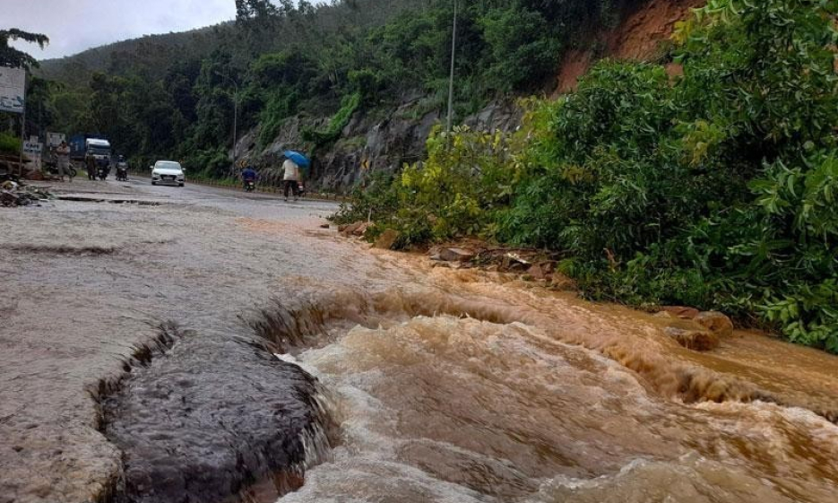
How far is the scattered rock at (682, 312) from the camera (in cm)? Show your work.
Opposite edges: (661, 310), (698, 314)
Real size: about 34.1 cm
Size in pixels = sqrt((698 - 661)^2 + (314 - 310)^2) = 37 px
Focal length: about 620 px
Distance from the camera = focal length * real size / size in pixels = 620 * 34.1 / 37 = 571.4 cm
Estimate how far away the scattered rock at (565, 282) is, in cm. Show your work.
Opposite edges: (550, 280), (577, 286)
Real size: about 30.5 cm
Size in pixels = sqrt((577 - 550)^2 + (286 - 280)^2) = 28 px
Distance from the camera = focal length * real size / size in pixels = 620 * 30.5 / 28 = 675.4 cm
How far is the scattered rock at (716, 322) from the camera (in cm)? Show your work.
Opposite edges: (699, 312), (732, 333)
Real size: about 33.6 cm
Size in pixels = sqrt((732 - 699)^2 + (333 - 312)^2) = 39 px
Distance from the camera = focal length * real size / size in pixels = 620 * 33.6 / 39 = 534.2 cm
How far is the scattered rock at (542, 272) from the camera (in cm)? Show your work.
Opposite edges: (526, 273), (554, 270)
Real size: about 33.2 cm
Size in pixels = sqrt((554 - 526)^2 + (273 - 270)^2) = 28 px
Distance from the camera = focal length * real size / size in pixels = 620 * 33.2 / 28 = 735.1 cm
